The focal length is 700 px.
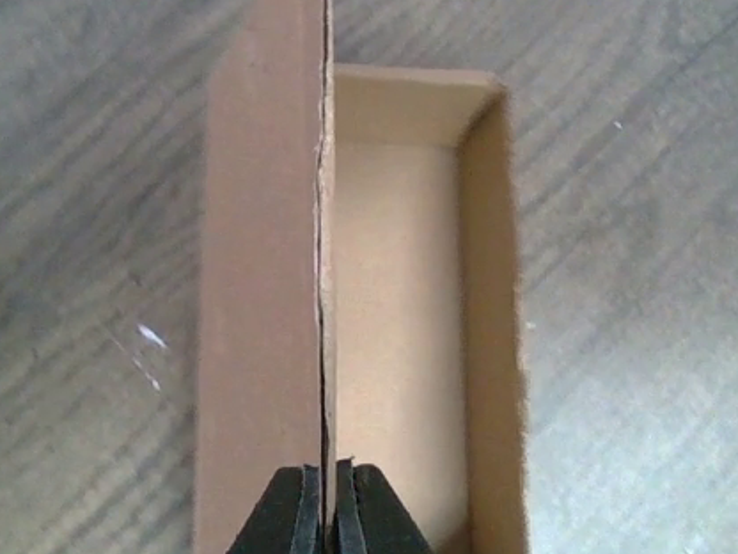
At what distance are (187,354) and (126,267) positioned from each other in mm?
40

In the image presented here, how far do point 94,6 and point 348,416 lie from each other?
7.39 inches

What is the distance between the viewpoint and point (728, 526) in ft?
0.90

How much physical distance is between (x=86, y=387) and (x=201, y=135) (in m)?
0.10

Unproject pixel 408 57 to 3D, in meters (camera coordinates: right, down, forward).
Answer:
(0.016, -0.089, 0.280)

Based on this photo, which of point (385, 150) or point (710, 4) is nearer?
point (385, 150)

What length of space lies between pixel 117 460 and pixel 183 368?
0.04 meters

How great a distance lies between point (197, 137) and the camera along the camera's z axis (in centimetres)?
26.4

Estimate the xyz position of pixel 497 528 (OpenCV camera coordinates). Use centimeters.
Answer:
(4.4, 8.5, 24.3)

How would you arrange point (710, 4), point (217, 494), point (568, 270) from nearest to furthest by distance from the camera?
1. point (217, 494)
2. point (568, 270)
3. point (710, 4)

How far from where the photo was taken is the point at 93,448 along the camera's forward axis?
0.806ft

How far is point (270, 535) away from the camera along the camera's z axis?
0.07 meters

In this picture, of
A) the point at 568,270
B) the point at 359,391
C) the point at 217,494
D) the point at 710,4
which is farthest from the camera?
the point at 710,4

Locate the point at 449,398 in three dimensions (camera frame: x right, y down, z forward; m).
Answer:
(0.029, 0.045, 0.261)

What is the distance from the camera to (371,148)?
27.0 cm

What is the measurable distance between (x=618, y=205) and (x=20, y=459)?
9.72 inches

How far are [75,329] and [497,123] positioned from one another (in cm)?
17.2

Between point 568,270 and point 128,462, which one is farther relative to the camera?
point 568,270

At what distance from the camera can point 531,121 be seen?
0.28 m

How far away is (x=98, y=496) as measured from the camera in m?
0.24

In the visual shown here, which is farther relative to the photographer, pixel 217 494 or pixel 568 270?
pixel 568 270

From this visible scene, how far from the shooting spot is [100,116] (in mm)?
260

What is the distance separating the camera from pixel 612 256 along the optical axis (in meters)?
0.28
